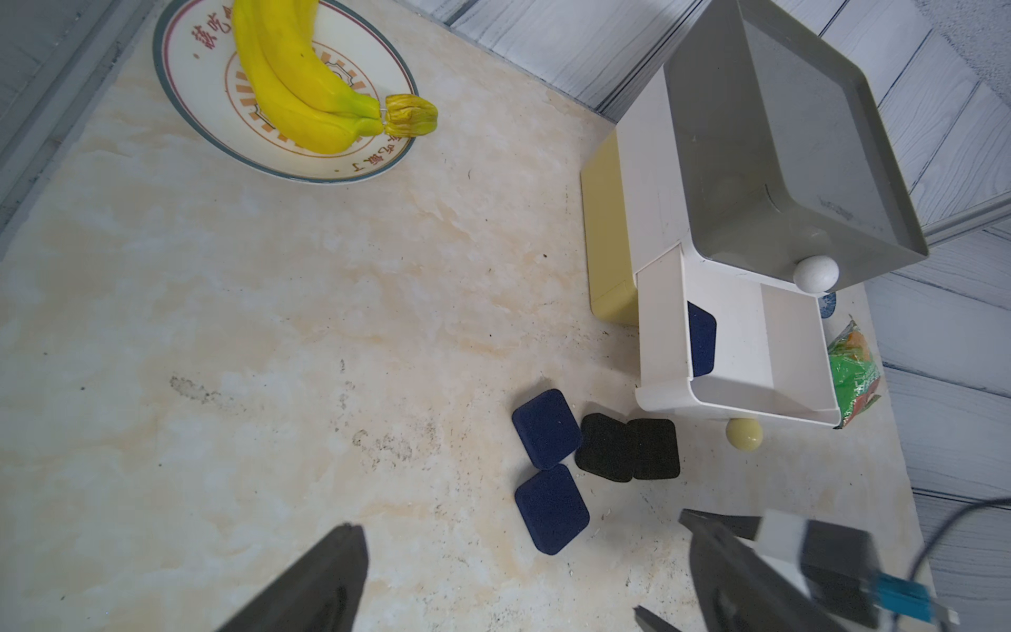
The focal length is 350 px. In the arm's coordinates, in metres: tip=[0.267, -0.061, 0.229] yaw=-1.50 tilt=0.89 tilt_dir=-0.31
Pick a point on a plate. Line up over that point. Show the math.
Plate: at (198, 67)
Going straight down, the gripper lands at: (401, 487)
Gap right in the image ≈ -0.194 m
Gap up in the image ≈ 0.303 m
Image right, in the arm's axes = (cos(yaw), sin(yaw)) = (cos(-1.50), sin(-1.50)) = (0.071, -0.997)
Image up, in the arm's axes = (-sin(yaw), cos(yaw)) = (0.997, 0.071)
Move = gap right × image right + gap up × image up = -0.194 × (0.071, -0.997) + 0.303 × (0.997, 0.071) = (0.288, 0.215) m
Target = tip + move = (0.267, -0.061) + (0.288, 0.215) = (0.555, 0.154) m
Length of the move = √(0.288² + 0.215²) = 0.359 m
Lined up already (within 0.02 m)? 0.359 ≥ 0.02, so no
